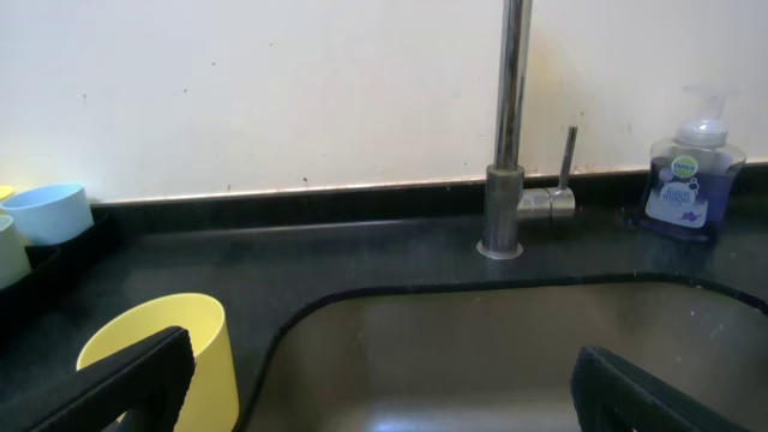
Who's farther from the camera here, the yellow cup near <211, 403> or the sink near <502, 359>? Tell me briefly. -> That's the sink.
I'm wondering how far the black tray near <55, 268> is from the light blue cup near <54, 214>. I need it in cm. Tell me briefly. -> Looks like 6.3 cm.
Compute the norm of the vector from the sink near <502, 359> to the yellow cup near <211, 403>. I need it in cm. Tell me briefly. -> It's about 24.4 cm.
